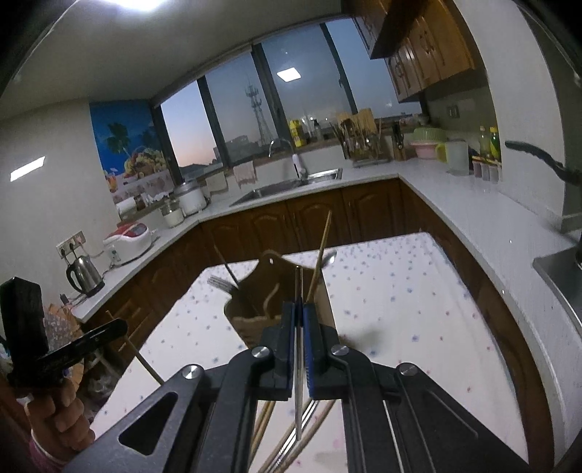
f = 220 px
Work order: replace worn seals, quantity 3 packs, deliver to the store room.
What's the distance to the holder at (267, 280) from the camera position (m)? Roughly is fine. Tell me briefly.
It's 0.35 metres away.

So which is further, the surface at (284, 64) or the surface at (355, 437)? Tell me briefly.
The surface at (284, 64), by depth.

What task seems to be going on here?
putting long utensils into a brown holder

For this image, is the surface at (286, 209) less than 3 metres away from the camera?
Yes.

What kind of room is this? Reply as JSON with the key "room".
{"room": "kitchen"}

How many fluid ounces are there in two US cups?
Two US cups hold 16 US fluid ounces.

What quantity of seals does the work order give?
3 packs

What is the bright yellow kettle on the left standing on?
The kettle on the left is silver, not bright yellow, and it stands on the counter.

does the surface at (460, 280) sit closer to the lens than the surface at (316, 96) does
Yes.

